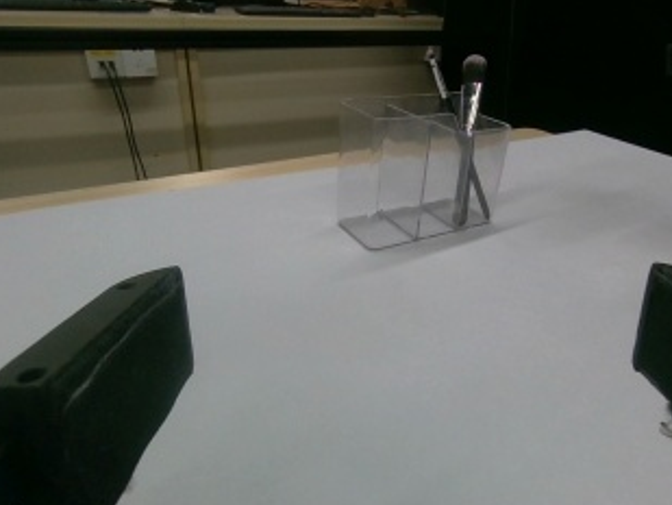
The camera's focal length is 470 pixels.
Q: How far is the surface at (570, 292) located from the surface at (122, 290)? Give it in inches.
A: 12.0 in
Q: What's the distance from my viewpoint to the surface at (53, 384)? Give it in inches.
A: 2.2 in
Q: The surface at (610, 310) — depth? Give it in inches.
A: 11.6 in
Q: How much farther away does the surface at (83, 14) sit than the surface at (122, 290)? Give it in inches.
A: 38.1 in
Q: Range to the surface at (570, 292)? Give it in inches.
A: 12.3 in
